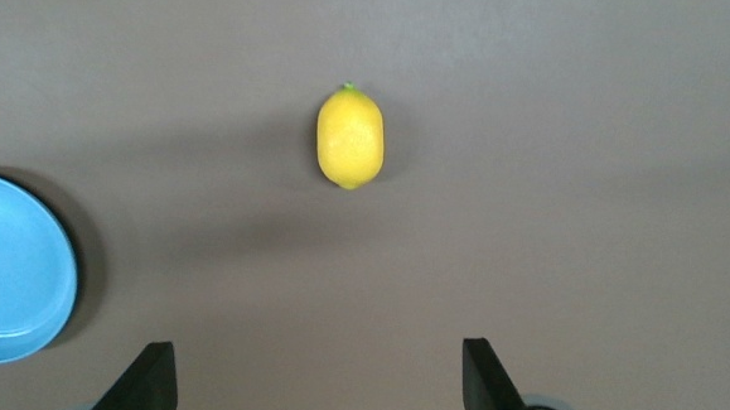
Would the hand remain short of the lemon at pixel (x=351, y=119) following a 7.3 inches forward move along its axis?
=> Yep
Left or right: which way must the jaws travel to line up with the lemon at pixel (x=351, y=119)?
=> Right
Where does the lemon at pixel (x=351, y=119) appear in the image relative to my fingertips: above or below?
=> Above
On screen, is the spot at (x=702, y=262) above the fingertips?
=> Yep
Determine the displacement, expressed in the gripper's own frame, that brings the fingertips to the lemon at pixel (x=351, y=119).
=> 0.5 inches right, 2.8 inches up and 10.0 inches forward
